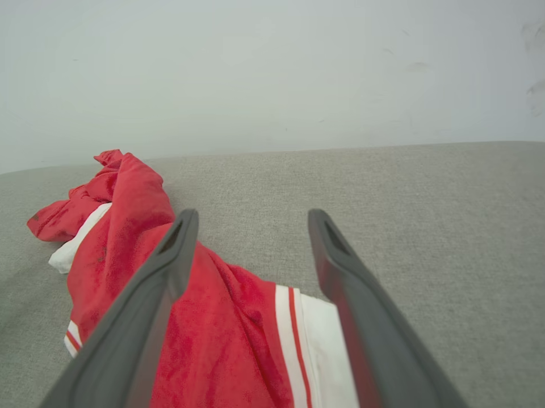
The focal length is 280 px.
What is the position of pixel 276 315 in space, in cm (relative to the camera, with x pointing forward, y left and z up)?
(18.4, -0.2, -7.4)

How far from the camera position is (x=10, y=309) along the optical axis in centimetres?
23.3

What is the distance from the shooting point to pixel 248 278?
217 mm

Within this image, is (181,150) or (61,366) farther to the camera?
(181,150)

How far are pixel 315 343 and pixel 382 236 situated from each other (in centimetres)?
13.2

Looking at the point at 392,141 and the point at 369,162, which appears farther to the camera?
the point at 392,141

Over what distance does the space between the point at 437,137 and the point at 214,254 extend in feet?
1.668

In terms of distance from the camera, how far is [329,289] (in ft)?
0.280

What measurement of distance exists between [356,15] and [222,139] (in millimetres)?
331

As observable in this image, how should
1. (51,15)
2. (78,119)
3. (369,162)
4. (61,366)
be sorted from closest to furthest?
(61,366) → (369,162) → (51,15) → (78,119)

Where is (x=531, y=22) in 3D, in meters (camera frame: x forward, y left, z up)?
(0.422, -0.395, 0.276)

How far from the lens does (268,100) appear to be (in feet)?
1.762

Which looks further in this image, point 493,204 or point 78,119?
point 78,119

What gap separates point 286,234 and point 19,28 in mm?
686

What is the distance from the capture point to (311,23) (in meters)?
0.453

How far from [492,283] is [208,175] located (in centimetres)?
32.3

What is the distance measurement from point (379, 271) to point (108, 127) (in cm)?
64.6

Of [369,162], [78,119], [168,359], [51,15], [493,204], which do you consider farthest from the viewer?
[78,119]

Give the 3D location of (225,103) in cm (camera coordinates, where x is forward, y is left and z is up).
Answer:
(54.9, 9.6, 20.4)

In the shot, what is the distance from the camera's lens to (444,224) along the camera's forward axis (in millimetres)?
268

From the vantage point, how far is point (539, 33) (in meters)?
0.428

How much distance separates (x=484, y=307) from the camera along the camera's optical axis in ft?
0.667

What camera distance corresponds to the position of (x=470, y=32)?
0.439 metres
